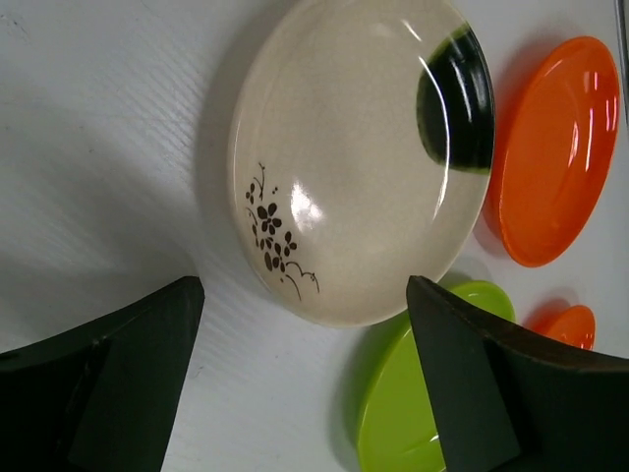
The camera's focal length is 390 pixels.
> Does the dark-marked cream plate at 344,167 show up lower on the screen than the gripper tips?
no
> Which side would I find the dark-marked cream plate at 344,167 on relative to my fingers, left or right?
right
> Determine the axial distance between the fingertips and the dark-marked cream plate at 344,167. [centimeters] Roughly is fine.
5
